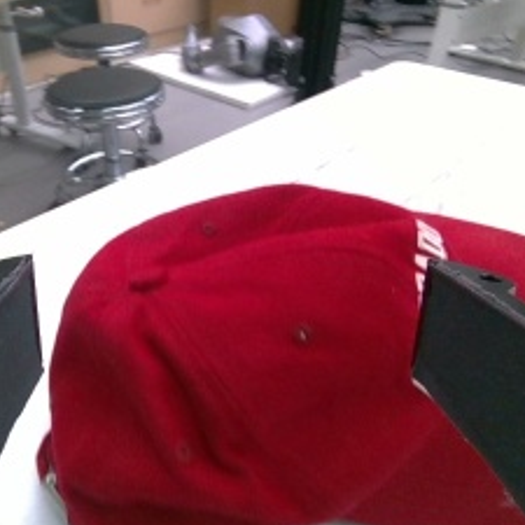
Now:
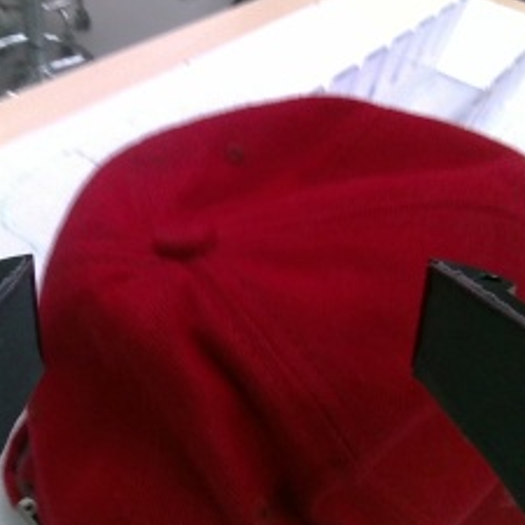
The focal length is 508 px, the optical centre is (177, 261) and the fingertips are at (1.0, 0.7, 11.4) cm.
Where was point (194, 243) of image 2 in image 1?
[151, 280]
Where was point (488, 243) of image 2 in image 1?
[368, 277]
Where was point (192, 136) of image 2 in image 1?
[176, 218]
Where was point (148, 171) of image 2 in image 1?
[139, 242]
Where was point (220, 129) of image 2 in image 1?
[198, 212]
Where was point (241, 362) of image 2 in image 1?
[172, 355]
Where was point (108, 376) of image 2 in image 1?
[97, 374]
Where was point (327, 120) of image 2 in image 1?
[283, 201]
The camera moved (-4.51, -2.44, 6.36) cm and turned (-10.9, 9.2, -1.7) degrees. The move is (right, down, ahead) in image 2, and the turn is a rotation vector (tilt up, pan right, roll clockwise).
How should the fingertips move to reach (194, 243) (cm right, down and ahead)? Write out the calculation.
Match in image 1: (151, 280)
Lens distortion: small
With the camera's turn undone = (151, 280) rotated by (10.9, -9.2, 1.7) degrees = (68, 180)
Parallax in x = 68 - 194 = -126 px
Pixels from centre = 68 - 177 = -109 px
Depth = (focal length * move right - pixels from centre * move ahead) / parallax = (508 * (-4.51) - (-109) * 6.36) / (-126) = (-2291.08 - (-693.24)) / (-126) = -1597.84 / (-126) = 12.7 cm
Right of the camera = (x - centre x) * depth / focal length = (194 - 177) * 12.7 / 508 = 0.4 cm
Down from the camera = (y - centre y) * depth / focal length = (243 - 261) * 12.7 / 508 = -0.5 cm
From the fingertips = (right, down, depth) - fingertips = (0.4, -0.5, 12.7) - (1.0, 0.7, 11.4) = (-0.6, -1.2, 1.3) cm
Between the fingers? no
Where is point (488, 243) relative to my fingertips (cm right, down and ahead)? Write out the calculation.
Match in image 1: (368, 277)
Lens distortion: small
With the camera's turn undone = (368, 277) rotated by (10.9, -9.2, 1.7) degrees = (282, 185)
Parallax in x = 282 - 488 = -206 px
Pixels from centre = 282 - 177 = 105 px
Depth = (focal length * move right - pixels from centre * move ahead) / parallax = (508 * (-4.51) - 105 * 6.36) / (-206) = (-2291.08 - 667.8) / (-206) = -2958.88 / (-206) = 14.4 cm
Right of the camera = (x - centre x) * depth / focal length = (488 - 177) * 14.4 / 508 = 8.8 cm
Down from the camera = (y - centre y) * depth / focal length = (243 - 261) * 14.4 / 508 = -0.5 cm
From the fingertips = (right, down, depth) - fingertips = (8.8, -0.5, 14.4) - (1.0, 0.7, 11.4) = (7.8, -1.2, 3.0) cm
Between the fingers? no
